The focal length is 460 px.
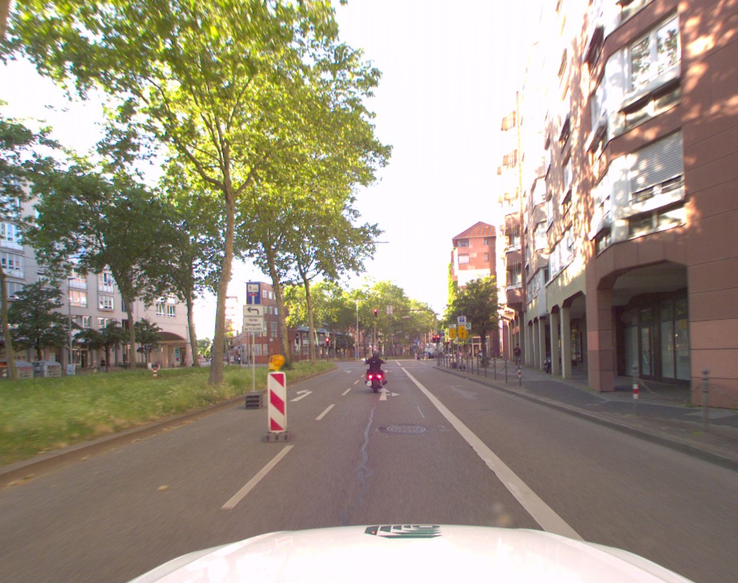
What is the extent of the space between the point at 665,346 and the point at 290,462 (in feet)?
48.1

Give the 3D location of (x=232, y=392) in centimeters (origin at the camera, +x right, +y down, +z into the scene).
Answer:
(-459, 342, 1550)

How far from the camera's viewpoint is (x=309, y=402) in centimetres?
1465

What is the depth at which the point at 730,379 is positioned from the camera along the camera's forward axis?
8841 millimetres

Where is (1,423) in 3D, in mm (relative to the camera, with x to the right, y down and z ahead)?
(-6115, 2212, 7813)

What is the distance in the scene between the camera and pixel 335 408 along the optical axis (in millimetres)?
12700

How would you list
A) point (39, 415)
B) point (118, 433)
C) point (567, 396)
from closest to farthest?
1. point (118, 433)
2. point (39, 415)
3. point (567, 396)

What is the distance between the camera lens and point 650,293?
1483 centimetres

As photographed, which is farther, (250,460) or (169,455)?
(169,455)

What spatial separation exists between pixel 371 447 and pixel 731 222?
8.54 m

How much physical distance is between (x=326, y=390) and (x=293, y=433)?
10.7 m

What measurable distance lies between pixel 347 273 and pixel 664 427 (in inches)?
1307

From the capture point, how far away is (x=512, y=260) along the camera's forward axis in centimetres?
3616

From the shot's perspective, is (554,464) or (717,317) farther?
(717,317)

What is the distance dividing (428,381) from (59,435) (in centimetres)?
1862

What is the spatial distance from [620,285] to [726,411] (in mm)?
5317

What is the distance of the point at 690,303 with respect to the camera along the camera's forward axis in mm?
9787

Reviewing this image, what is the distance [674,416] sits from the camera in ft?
28.0

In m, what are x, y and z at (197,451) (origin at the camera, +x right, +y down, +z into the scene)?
(-2.74, 2.55, 7.27)

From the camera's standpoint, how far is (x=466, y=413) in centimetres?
1121

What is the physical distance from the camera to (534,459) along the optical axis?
616cm

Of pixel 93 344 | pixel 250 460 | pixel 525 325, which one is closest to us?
pixel 250 460

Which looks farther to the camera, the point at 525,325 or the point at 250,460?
the point at 525,325
